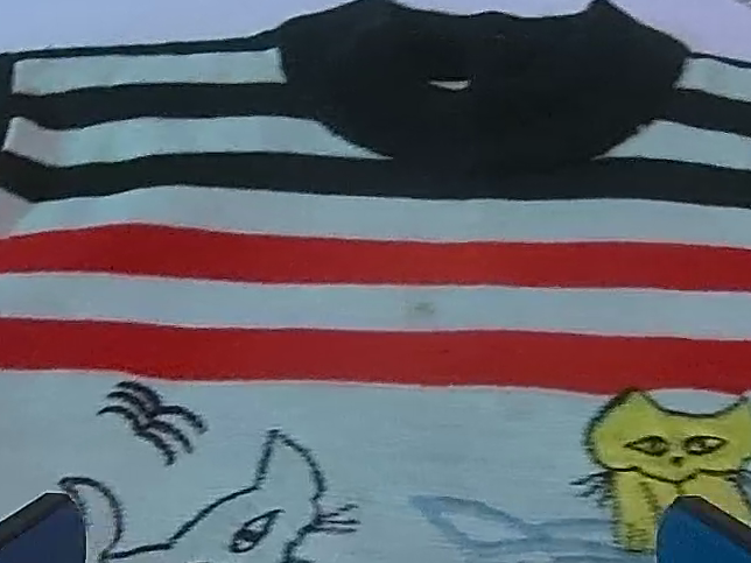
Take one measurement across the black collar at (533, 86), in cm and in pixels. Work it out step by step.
Actual span ≈ 14.1 cm
Edge pixels: (287, 81), (672, 89)
Span in pixels = √((672 − 287)² + (89 − 81)²) = 385 px
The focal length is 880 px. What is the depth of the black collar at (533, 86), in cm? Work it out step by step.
Depth = focal length × actual span / span in pixels = 880 × 14.1 / 385 = 32.2 cm
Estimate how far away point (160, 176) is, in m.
0.278
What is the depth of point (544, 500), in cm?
19.8
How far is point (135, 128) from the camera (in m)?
0.296
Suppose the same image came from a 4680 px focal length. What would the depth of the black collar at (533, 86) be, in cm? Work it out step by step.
Depth = focal length × actual span / span in pixels = 4680 × 14.1 / 385 = 171.4 cm
